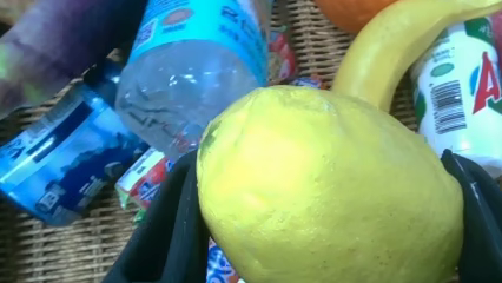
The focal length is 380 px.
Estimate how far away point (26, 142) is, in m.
0.18
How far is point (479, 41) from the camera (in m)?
0.22
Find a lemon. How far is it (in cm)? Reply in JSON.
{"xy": [331, 205], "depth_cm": 8.4}
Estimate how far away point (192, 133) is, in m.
0.18
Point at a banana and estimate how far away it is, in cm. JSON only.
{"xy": [397, 35], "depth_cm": 21.0}
